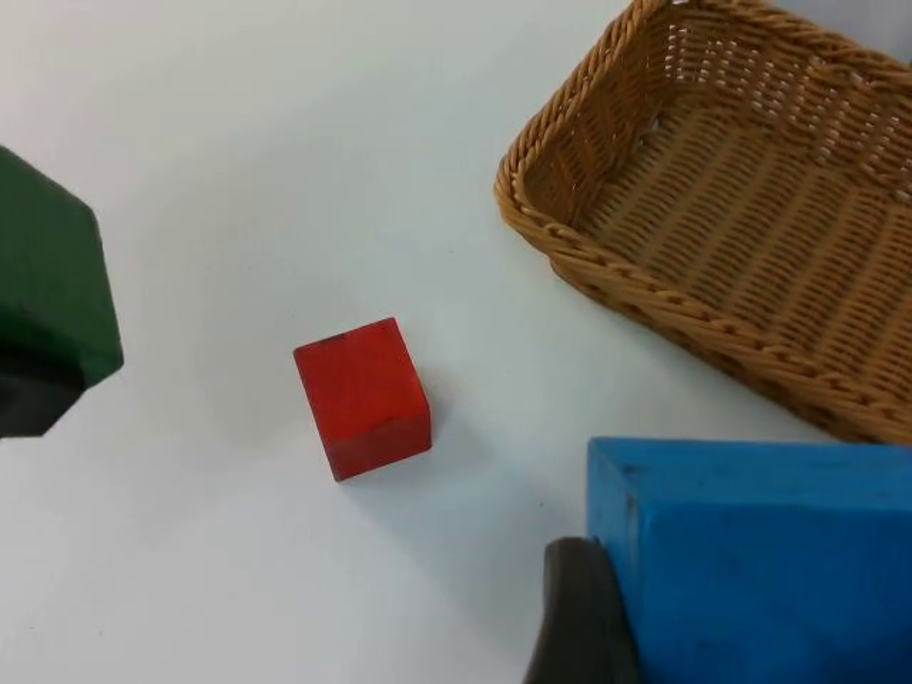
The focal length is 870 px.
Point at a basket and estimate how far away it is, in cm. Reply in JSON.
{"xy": [710, 178], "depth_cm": 47.5}
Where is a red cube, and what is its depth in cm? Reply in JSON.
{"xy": [362, 385], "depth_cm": 37.7}
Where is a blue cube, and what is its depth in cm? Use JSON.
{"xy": [761, 556], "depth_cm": 9.1}
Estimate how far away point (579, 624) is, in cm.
9.2
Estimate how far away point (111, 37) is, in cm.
53.6
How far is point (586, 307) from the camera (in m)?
0.453
